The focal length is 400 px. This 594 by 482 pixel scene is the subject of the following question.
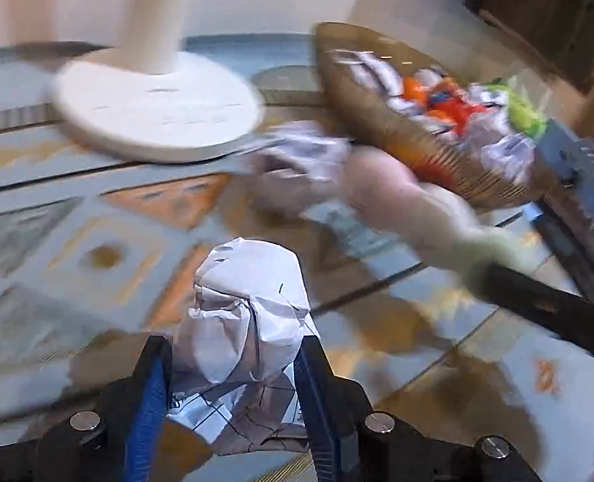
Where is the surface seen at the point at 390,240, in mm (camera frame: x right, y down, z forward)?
(66, -1, 272)

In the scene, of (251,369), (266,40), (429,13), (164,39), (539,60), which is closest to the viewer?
(251,369)

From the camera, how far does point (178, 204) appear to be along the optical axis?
21.8 centimetres

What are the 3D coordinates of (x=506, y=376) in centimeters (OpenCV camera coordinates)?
(14.5, 8.8, 23.0)

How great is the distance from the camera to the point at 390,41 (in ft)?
1.367

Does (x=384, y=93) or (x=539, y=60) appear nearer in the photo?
(x=384, y=93)

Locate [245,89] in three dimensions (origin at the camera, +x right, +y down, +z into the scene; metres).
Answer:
(-0.039, -0.125, 0.309)

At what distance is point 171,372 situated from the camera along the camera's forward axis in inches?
4.09

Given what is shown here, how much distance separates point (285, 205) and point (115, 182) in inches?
3.92

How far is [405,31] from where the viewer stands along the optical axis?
52.1 centimetres

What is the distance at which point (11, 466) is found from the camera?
5.5cm

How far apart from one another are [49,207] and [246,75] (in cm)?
25.3

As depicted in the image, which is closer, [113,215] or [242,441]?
[242,441]

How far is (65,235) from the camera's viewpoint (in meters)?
0.174

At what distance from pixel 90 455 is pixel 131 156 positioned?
204mm

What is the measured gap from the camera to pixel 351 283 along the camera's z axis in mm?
229

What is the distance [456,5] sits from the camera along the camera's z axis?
1.733 feet

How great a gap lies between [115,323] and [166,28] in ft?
0.726

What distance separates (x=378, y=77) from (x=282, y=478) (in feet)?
0.962

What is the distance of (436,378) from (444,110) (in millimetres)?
270

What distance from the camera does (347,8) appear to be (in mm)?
433

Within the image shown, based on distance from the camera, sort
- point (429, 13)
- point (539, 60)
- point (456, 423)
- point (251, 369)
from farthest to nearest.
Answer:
1. point (539, 60)
2. point (429, 13)
3. point (456, 423)
4. point (251, 369)
